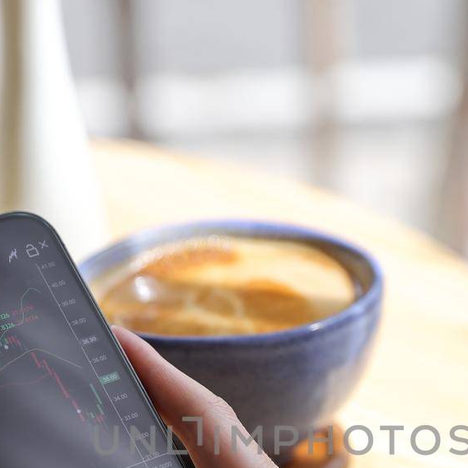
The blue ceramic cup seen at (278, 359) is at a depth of 53.7 cm.
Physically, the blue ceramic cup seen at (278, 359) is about 8.8 cm in length.
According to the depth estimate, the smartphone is 50.0 cm from the camera.
